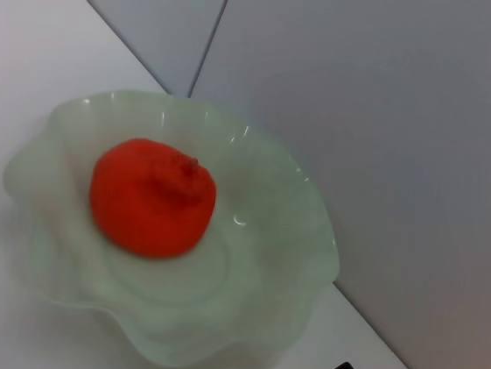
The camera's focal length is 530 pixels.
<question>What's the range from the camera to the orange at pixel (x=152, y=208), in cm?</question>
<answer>34.3 cm</answer>
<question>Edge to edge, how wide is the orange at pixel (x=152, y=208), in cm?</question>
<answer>8.4 cm</answer>
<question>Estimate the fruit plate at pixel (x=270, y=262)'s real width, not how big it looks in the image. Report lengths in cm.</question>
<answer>20.8 cm</answer>
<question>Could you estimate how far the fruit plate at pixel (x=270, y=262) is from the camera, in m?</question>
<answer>0.398 m</answer>
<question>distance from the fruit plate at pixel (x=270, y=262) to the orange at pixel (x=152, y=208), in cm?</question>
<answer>10.2 cm</answer>
